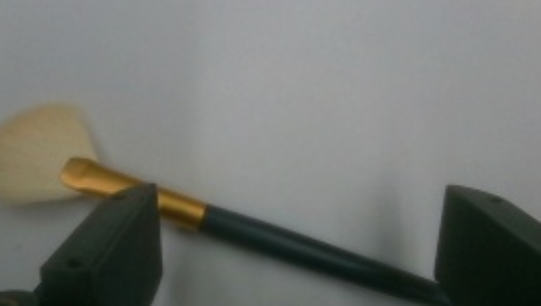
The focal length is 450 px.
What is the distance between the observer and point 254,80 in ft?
0.426

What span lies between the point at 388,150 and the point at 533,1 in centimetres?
7.0

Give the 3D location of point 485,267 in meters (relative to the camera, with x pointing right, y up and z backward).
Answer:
(0.038, -0.020, -0.081)

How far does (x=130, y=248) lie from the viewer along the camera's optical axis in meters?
0.074

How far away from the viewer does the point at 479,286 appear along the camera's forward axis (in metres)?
0.081

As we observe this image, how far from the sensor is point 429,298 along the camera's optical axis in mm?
115

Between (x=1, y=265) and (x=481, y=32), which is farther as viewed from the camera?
(x=481, y=32)

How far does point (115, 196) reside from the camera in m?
0.092

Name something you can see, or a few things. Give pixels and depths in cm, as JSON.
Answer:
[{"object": "brush", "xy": [275, 238], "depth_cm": 11.2}]

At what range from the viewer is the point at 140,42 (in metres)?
0.129

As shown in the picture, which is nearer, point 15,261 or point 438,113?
point 15,261

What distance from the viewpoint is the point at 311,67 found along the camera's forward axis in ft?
0.435

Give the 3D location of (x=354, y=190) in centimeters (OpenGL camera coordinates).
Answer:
(2.3, -1.0, -12.5)

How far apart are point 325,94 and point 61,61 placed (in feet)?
0.243

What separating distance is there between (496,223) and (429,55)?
0.073 metres

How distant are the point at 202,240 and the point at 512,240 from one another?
0.072m

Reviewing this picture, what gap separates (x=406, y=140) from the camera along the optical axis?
13.0cm
